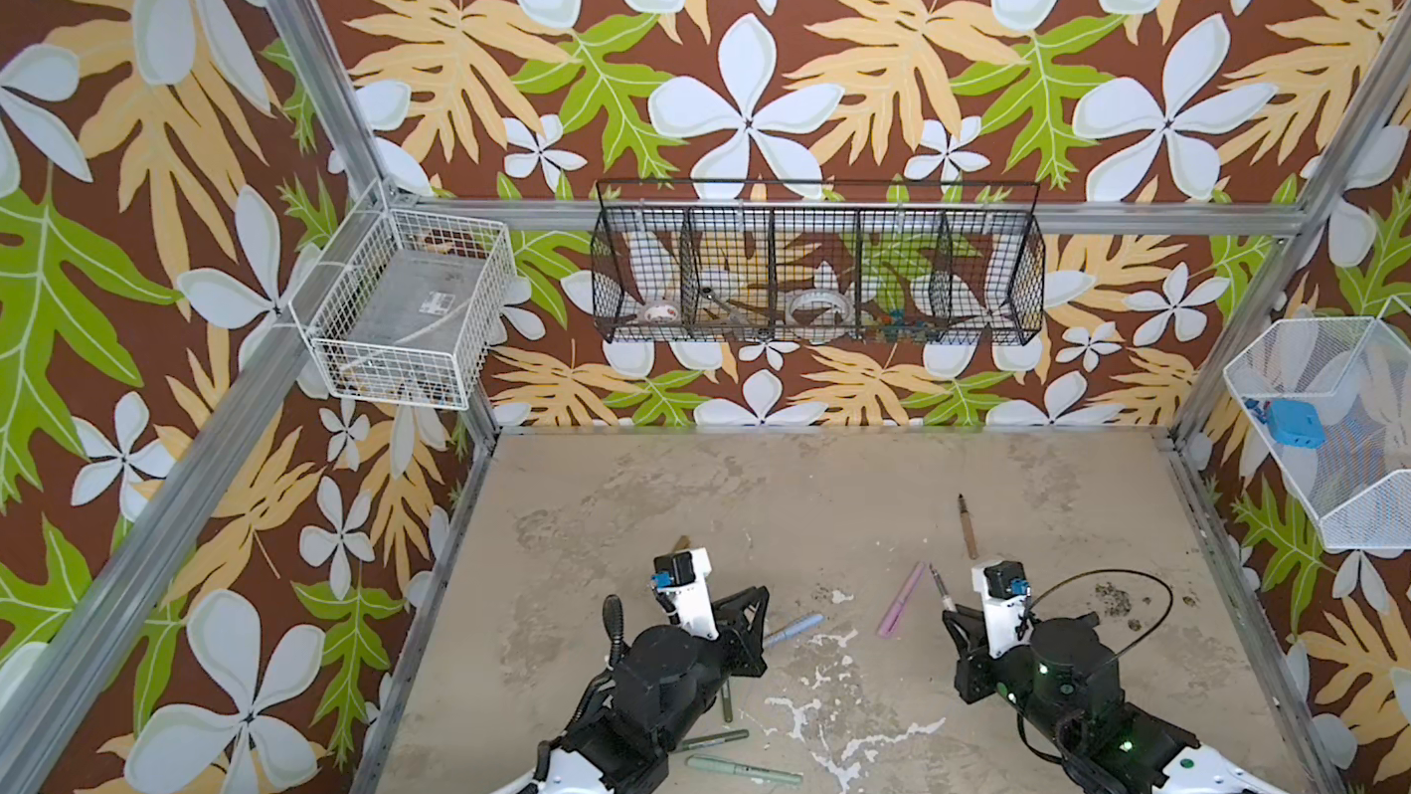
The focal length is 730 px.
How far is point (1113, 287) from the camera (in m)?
1.05
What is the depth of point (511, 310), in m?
1.08
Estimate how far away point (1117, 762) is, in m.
0.60
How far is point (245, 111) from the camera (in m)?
0.71
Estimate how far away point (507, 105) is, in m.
0.85
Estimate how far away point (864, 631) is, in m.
0.99
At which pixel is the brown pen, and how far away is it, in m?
(968, 531), 1.096 m
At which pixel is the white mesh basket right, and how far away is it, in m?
(1391, 447), 0.822 m
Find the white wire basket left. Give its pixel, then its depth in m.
(409, 307), 0.877 m
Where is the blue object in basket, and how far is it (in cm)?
(1292, 422), 87.5 cm
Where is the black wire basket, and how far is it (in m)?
(776, 261), 0.984 m
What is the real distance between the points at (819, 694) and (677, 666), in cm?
36.5
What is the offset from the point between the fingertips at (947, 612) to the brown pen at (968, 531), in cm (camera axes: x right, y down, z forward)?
8.7, -8.1, 27.4
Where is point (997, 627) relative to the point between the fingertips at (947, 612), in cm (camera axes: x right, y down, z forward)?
2.8, -0.1, -10.7
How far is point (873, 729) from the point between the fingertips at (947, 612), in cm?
19.4
